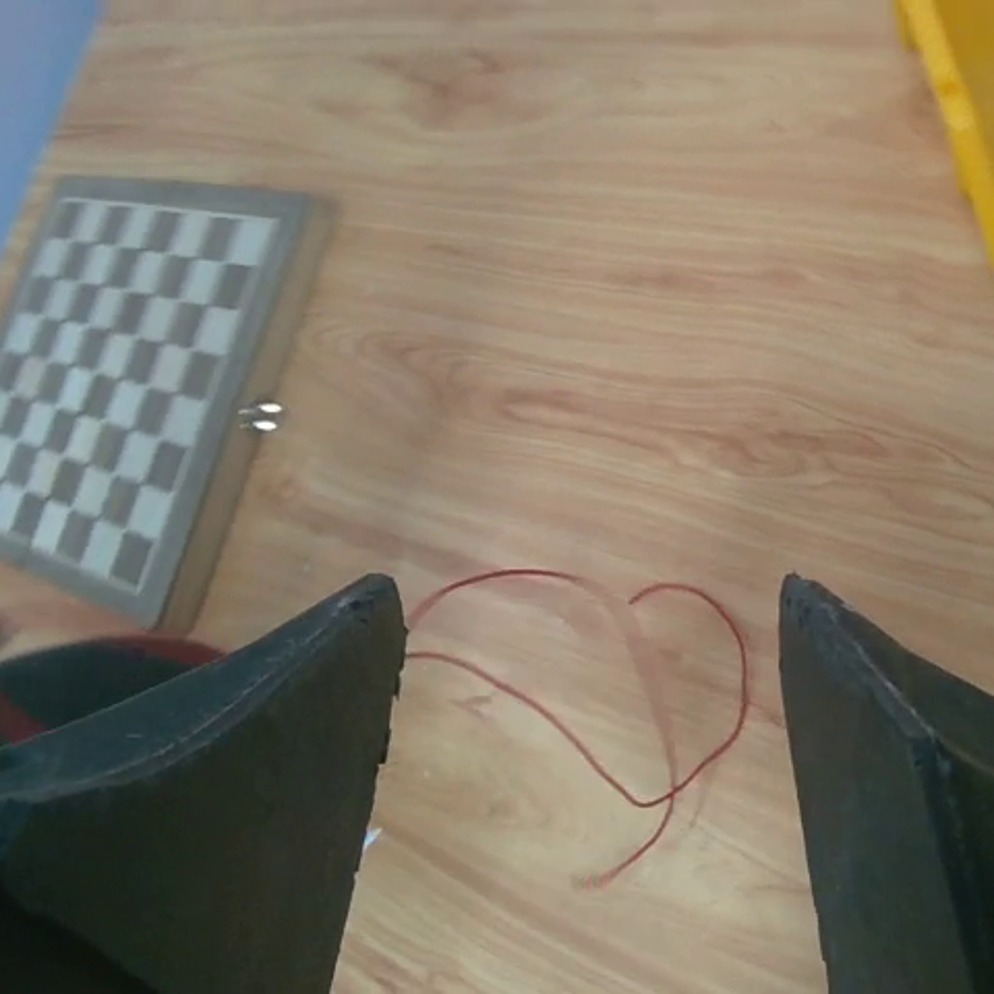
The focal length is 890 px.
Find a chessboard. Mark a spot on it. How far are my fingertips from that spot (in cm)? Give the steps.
Where the fingertips would meet: pixel (580, 599), depth: about 14.9 cm
Chessboard: pixel (98, 460), depth: about 58.8 cm
Ahead = object depth - fingertip depth = 58.8 - 14.9 = 43.9 cm
Right of the fingertips: about -33.9 cm
Down from the fingertips: about -3.9 cm
Distance = sqrt(ahead^2 + right^2 + down^2) = sqrt(43.9^2 + (-33.9)^2 + (-3.9)^2) = 55.6 cm
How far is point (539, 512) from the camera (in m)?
0.465
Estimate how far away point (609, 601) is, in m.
0.436
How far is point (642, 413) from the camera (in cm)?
45.3
